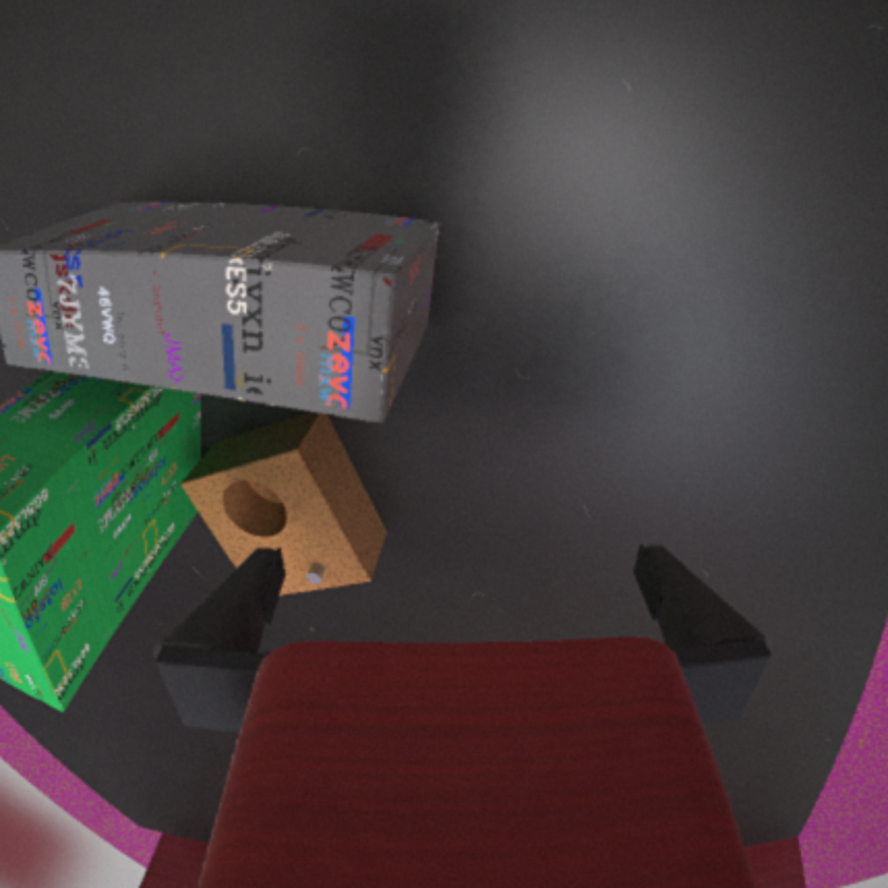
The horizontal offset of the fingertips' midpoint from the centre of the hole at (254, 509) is 8.3 centimeters.
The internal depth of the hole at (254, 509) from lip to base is 2.2 centimeters.
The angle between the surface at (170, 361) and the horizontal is 0 deg.
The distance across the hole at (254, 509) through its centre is 2.6 centimeters.
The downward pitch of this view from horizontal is 58 deg.
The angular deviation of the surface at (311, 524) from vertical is 90 deg.
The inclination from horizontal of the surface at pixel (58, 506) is 90 deg.
